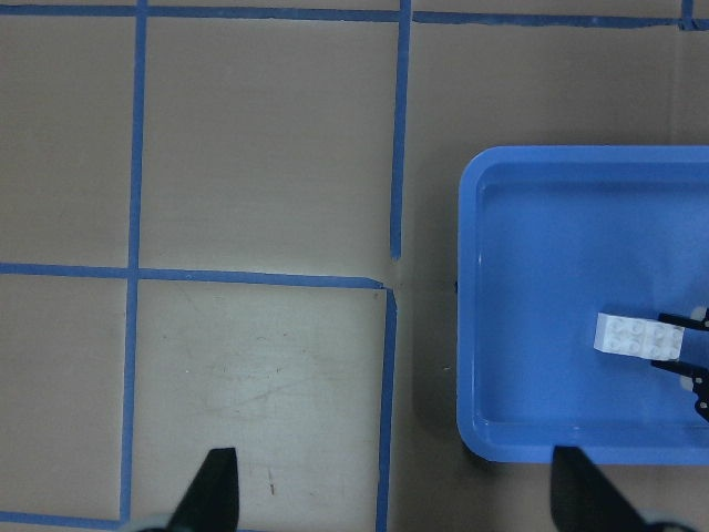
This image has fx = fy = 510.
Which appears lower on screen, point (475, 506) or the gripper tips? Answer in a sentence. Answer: In the picture, point (475, 506) appears lower than the gripper tips.
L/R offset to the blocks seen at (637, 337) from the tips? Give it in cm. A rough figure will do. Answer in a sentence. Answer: The lateral move that lines the hand up with the blocks seen at (637, 337) is 23 centimetres right.
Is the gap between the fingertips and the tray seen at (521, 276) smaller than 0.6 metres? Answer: Yes
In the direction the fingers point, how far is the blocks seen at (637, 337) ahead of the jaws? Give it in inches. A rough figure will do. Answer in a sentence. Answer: To be level with the blocks seen at (637, 337), the gripper must still advance 11 inches.
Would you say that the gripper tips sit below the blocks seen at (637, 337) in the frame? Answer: Yes.
